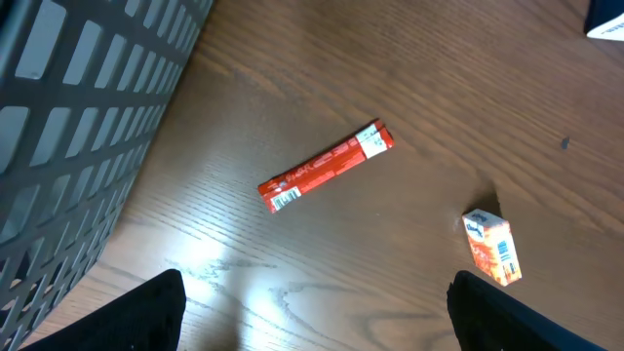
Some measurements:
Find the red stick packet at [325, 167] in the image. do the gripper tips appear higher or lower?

lower

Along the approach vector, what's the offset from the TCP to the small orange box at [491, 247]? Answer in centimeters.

approximately 20cm

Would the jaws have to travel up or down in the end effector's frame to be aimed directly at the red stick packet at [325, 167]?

down

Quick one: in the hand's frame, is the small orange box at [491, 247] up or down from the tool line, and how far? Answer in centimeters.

15cm down

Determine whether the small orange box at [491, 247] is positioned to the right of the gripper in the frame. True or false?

true

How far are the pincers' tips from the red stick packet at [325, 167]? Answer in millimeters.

approximately 259mm

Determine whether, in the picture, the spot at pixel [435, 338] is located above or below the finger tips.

below

